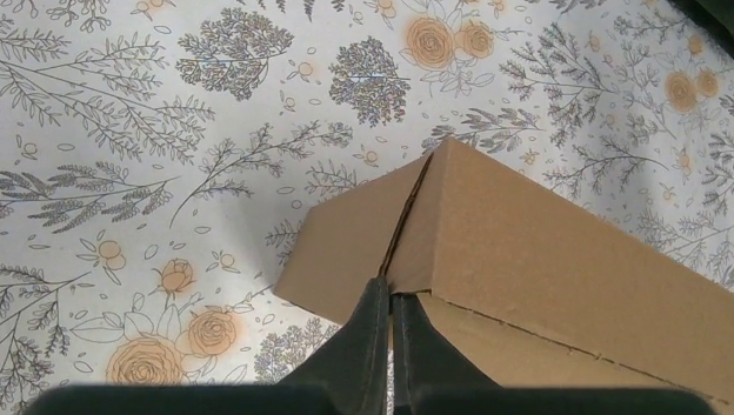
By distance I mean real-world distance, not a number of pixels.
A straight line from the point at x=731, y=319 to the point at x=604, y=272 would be 0.080 m long.
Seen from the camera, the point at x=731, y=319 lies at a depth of 0.190 m.
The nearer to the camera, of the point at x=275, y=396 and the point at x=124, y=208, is the point at x=275, y=396.
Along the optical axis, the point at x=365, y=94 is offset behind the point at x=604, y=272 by 0.198 m.
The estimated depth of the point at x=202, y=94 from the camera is 0.321 m.
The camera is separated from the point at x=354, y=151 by 0.348 m.
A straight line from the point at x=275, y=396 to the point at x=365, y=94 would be 0.335 m long.
